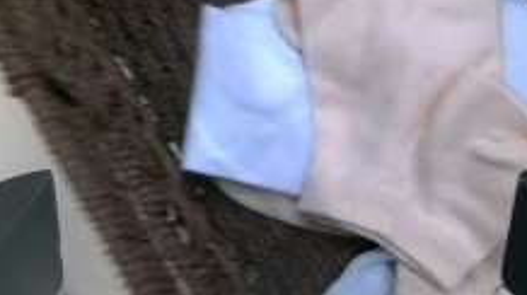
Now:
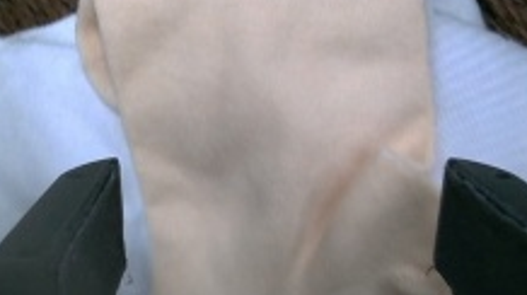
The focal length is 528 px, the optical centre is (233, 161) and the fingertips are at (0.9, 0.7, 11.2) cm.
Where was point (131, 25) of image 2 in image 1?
out of view
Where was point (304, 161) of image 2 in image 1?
[420, 76]
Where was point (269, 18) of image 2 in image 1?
out of view
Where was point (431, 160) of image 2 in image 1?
[499, 80]
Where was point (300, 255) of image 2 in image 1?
[414, 134]
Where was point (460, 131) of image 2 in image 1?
[518, 65]
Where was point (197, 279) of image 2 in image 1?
[345, 152]
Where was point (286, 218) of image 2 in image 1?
[407, 110]
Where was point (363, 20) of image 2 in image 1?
out of view
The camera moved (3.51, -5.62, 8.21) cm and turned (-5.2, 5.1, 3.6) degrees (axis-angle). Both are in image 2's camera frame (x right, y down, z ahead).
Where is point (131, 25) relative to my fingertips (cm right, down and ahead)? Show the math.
Same point in image 1: out of view, so can't triangulate
Depth ≈ 12.9 cm
Right of the camera = (x - centre x) * depth / focal length = (131 - 233) * 12.9 / 528 = -2.5 cm
Down from the camera = (y - centre y) * depth / focal length = (25 - 161) * 12.9 / 528 = -3.3 cm
From the fingertips = (right, down, depth) - fingertips = (-2.5, -3.3, 12.9) - (0.9, 0.7, 11.2) = (-3.4, -4.0, 1.7) cm
Between the fingers? no
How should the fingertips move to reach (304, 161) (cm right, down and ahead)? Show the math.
Same point in image 1: (420, 76)
Lens distortion: small
Without the rotation = (420, 76) rotated by (5.2, -5.1, -3.6) degrees = (365, 19)
Shift in y = 19 - 161 = -142 px
Pixels from centre = 19 - 161 = -142 px
Depth = (focal length * move down - pixels from centre * move ahead) / shift = (528 * (-5.62) - (-142) * 8.21) / (-142) = (-2967.36 - (-1165.82)) / (-142) = -1801.54 / (-142) = 12.7 cm
Right of the camera = (x - centre x) * depth / focal length = (304 - 233) * 12.7 / 528 = 1.7 cm
Down from the camera = (y - centre y) * depth / focal length = (161 - 161) * 12.7 / 528 = 0.0 cm
From the fingertips = (right, down, depth) - fingertips = (1.7, 0.0, 12.7) - (0.9, 0.7, 11.2) = (0.8, -0.7, 1.5) cm
Between the fingers? no
